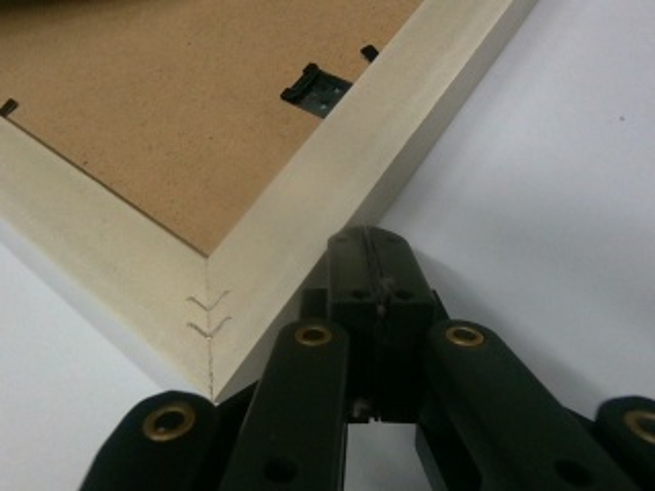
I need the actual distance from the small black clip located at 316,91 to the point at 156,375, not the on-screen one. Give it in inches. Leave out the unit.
4

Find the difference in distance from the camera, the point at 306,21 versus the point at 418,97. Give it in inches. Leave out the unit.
2

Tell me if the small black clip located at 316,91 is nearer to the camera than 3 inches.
no

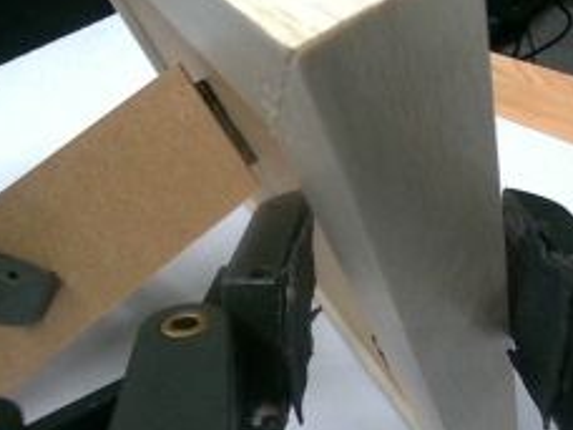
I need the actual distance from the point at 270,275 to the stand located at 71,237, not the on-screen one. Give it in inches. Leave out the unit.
6

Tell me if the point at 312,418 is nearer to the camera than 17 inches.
yes

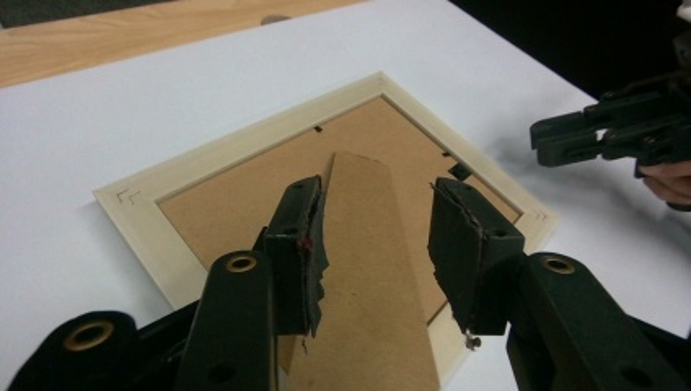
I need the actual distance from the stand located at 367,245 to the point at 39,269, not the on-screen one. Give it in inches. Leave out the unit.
7

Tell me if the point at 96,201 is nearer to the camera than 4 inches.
no

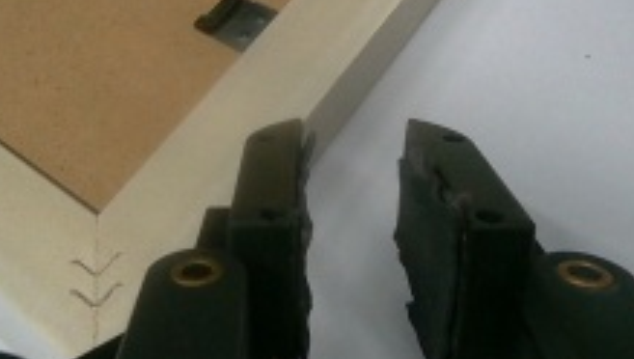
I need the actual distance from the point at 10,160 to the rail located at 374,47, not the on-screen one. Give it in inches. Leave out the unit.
3

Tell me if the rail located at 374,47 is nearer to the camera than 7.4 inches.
yes

